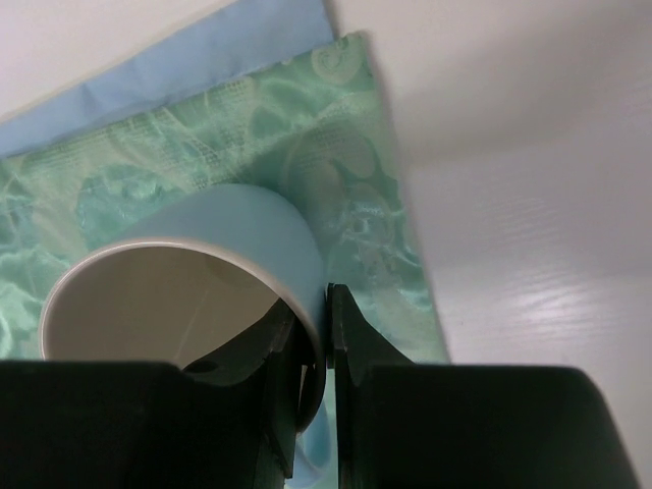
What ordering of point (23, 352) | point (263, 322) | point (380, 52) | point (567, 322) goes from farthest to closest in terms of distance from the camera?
point (23, 352), point (567, 322), point (380, 52), point (263, 322)

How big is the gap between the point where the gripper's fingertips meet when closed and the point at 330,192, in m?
0.060

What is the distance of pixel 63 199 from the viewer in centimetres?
22.2

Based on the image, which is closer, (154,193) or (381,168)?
(381,168)

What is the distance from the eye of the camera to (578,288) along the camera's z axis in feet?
0.611

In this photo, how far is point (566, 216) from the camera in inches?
6.93

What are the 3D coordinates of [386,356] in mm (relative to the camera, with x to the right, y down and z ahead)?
(11, 24, 82)

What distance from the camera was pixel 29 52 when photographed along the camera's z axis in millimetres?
200

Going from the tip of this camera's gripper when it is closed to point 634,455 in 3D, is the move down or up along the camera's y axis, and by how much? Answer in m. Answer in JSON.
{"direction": "down", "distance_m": 0.095}

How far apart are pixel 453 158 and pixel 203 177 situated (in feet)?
0.399

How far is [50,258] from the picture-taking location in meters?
0.240

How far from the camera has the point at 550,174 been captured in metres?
0.171

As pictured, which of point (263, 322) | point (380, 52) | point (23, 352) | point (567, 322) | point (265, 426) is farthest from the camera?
point (23, 352)

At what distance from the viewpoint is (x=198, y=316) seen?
0.177 meters

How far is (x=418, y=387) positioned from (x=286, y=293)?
0.083 meters

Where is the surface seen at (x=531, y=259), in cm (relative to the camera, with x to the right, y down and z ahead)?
(9.2, 0.8, 18.6)

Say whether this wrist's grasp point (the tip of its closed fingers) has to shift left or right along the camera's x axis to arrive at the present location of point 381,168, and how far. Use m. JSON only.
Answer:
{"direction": "right", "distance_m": 0.027}

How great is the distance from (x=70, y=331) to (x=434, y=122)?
15.9cm

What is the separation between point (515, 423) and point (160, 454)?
0.106 feet

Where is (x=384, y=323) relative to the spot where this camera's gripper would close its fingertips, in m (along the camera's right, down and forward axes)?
(0.032, 0.024, 0.062)

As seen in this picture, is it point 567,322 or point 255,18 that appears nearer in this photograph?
point 255,18

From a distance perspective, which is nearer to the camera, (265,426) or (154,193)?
(265,426)

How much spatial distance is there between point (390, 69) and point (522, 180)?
75 millimetres

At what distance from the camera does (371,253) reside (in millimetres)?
199

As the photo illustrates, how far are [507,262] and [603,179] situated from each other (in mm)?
53

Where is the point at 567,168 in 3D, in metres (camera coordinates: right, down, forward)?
(0.099, -0.031, 0.169)

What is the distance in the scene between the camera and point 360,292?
0.208 m
